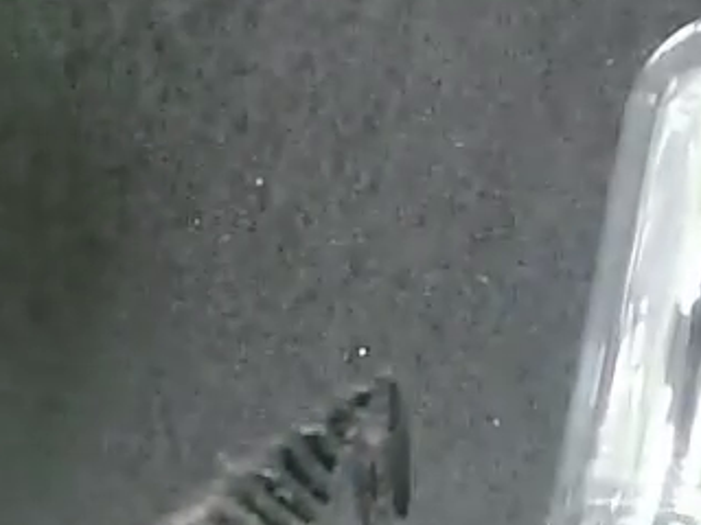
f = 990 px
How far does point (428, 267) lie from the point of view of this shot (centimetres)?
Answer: 19.4
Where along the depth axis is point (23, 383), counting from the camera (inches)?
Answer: 8.3
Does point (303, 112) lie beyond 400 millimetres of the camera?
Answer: nope
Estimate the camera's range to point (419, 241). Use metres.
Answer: 0.193
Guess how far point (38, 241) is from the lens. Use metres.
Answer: 0.205
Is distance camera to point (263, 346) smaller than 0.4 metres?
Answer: yep
